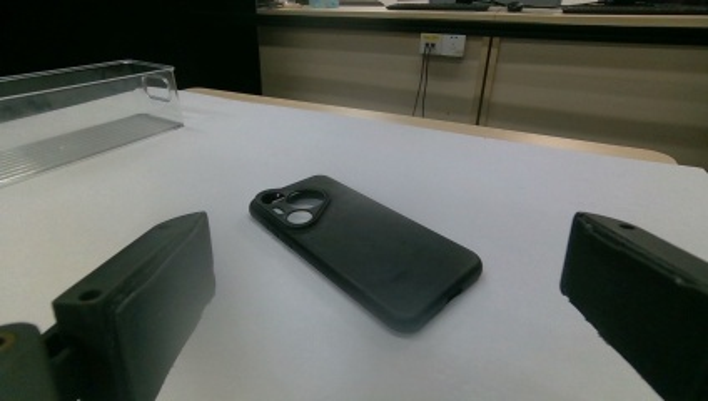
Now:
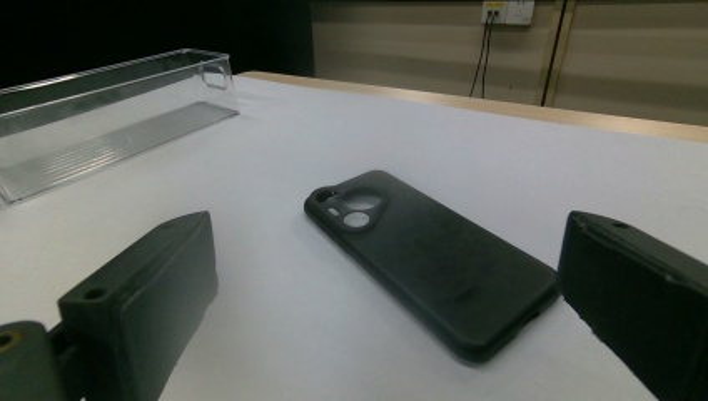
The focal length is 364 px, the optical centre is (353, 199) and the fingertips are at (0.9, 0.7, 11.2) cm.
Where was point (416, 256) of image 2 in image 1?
[354, 247]
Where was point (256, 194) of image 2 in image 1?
[201, 199]
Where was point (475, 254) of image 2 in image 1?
[407, 243]
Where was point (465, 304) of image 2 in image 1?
[397, 284]
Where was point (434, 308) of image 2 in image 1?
[371, 289]
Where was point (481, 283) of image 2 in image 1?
[412, 266]
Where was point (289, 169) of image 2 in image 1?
[235, 176]
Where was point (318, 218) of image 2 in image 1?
[262, 217]
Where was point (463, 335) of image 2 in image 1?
[395, 309]
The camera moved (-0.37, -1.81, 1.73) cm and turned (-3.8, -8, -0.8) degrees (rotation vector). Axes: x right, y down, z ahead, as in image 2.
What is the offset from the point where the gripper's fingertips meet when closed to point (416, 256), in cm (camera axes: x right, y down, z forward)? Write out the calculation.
Same point in image 1: (354, 247)
Lens distortion: small
Without the rotation = (354, 247) rotated by (3.8, 8, 0.8) degrees = (405, 223)
Shift in y = 223 - 256 = -33 px
Pixels from centre = 223 - 199 = 24 px
Depth = (focal length · move down - pixels from centre · move ahead) / shift = (364 · (-1.81) - 24 · 1.73) / (-33) = (-658.84 - 41.52) / (-33) = -700.36 / (-33) = 21.2 cm
Right of the camera = (x - centre x) · depth / focal length = (416 - 353) · 21.2 / 364 = 3.7 cm
Down from the camera = (y - centre y) · depth / focal length = (256 - 199) · 21.2 / 364 = 3.3 cm
From the fingertips = (right, down, depth) - fingertips = (3.7, 3.3, 21.2) - (0.9, 0.7, 11.2) = (2.8, 2.6, 10.0) cm
Would the fingertips close on that exact spot? no
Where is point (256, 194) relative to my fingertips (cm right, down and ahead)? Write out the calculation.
Same point in image 1: (201, 199)
Lens distortion: small
Without the rotation = (201, 199) rotated by (3.8, 8, 0.8) degrees = (258, 174)
Shift in y = 174 - 194 = -20 px
Pixels from centre = 174 - 199 = -25 px
Depth = (focal length · move down - pixels from centre · move ahead) / shift = (364 · (-1.81) - (-25) · 1.73) / (-20) = (-658.84 - (-43.25)) / (-20) = -615.59 / (-20) = 30.8 cm
Right of the camera = (x - centre x) · depth / focal length = (256 - 353) · 30.8 / 364 = -8.2 cm
Down from the camera = (y - centre y) · depth / focal length = (194 - 199) · 30.8 / 364 = -0.4 cm
From the fingertips = (right, down, depth) - fingertips = (-8.2, -0.4, 30.8) - (0.9, 0.7, 11.2) = (-9.1, -1.1, 19.6) cm
Would the fingertips close on that exact spot? no
